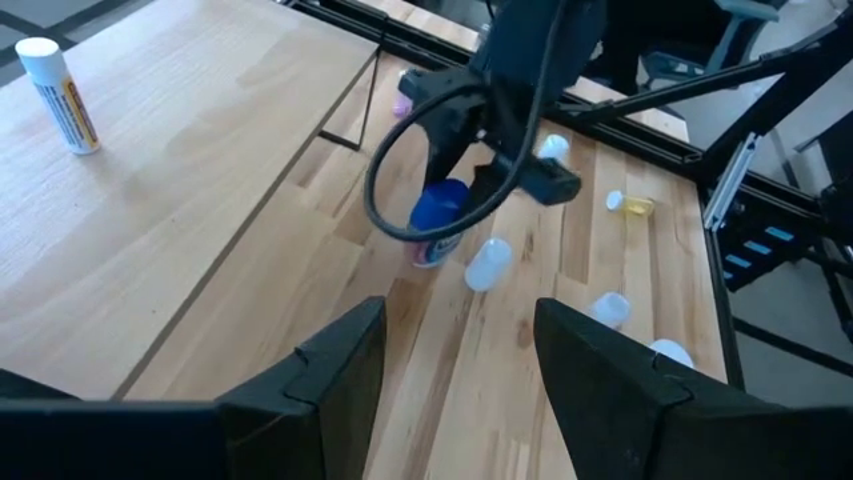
offset from gripper axis to the yellow label at pixel x=77, y=118 (mm; positive means right and up) = [-228, 38]
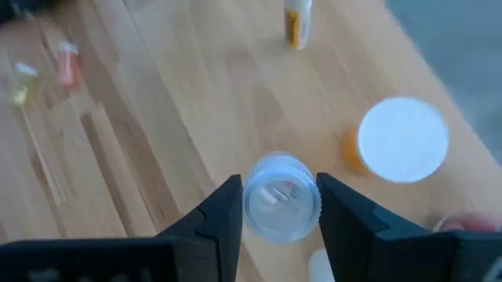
offset from gripper axis to the orange white-capped bottle (mm; count right and up as positive) = [64, 7]
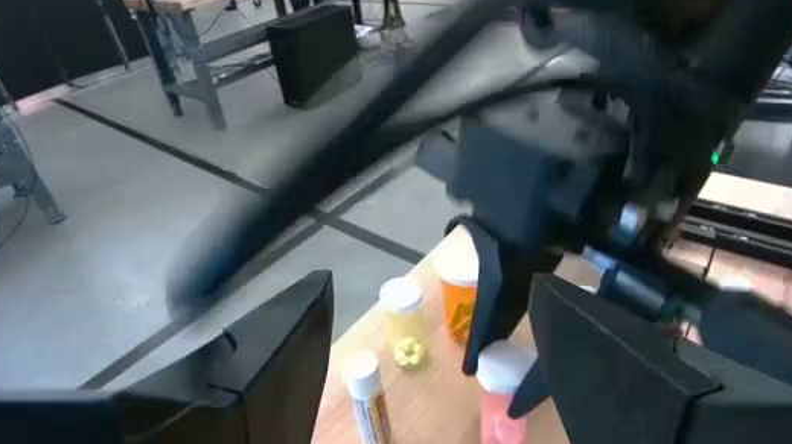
offset from gripper axis to the yellow vial at pixel x=401, y=318 (mm; count right and up as positive) = [-7, -116]
